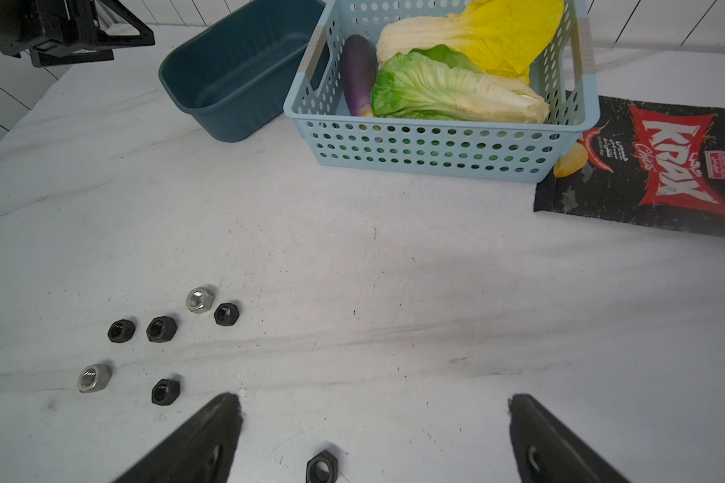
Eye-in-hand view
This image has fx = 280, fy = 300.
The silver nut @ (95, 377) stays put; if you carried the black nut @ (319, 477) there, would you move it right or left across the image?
left
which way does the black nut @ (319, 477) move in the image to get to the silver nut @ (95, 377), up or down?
up
